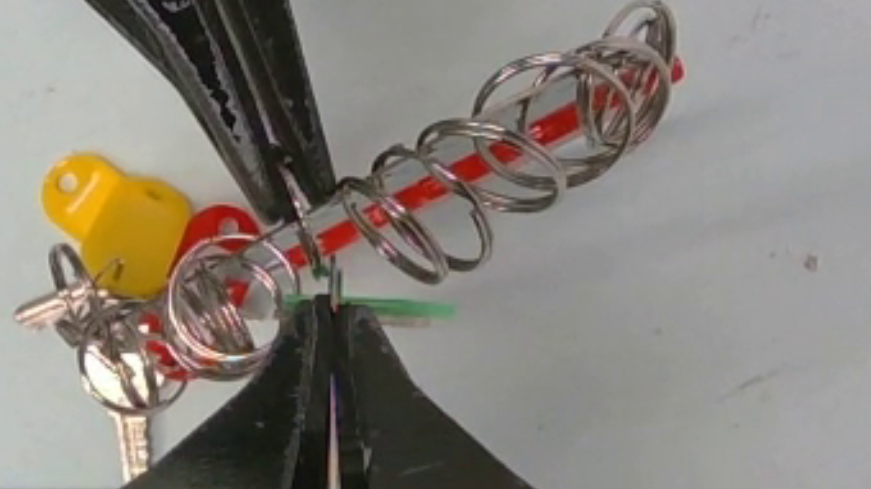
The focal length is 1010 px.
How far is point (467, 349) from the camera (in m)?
0.28
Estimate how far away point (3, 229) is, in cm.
28.2
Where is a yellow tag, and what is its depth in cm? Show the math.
Pixel: (129, 221)
Endpoints: (89, 270), (127, 175)
Size in pixels = sqrt((127 - 89)^2 + (270 - 175)^2) = 102 px
Actual size: about 2.8 cm
Depth = focal length * actual size / size in pixels = 1010 * 2.8 / 102 = 27.7 cm
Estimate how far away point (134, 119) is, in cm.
28.4
